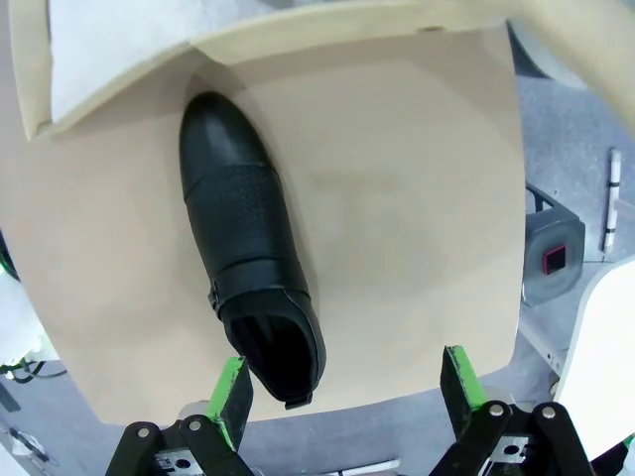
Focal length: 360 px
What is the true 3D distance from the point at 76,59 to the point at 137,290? My estimate is 24.8 cm.
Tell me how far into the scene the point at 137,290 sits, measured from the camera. The depth is 35.1 cm.
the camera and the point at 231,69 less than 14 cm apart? no
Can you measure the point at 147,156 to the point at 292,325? Just about 20.3 cm.
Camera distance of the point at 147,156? The camera is 30.2 cm from the point at 147,156.
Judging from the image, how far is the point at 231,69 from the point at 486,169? Roughly 25.5 cm in a straight line.
